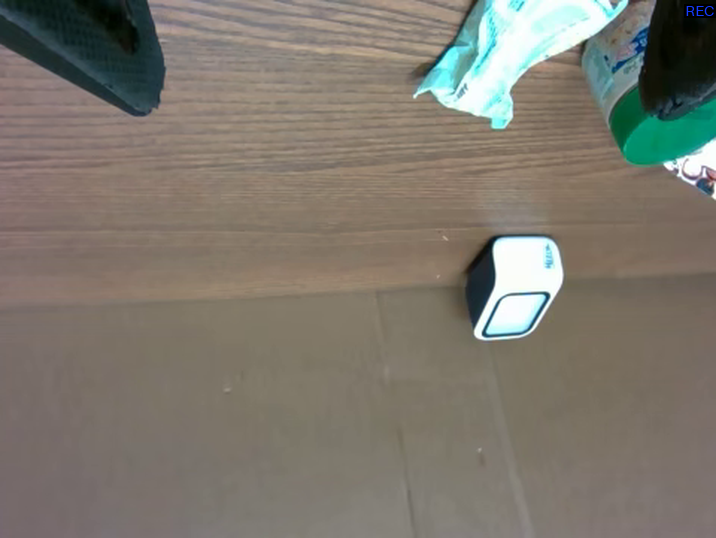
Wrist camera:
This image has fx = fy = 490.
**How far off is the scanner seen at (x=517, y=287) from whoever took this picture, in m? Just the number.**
0.554

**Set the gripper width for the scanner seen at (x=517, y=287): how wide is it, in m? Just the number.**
0.112

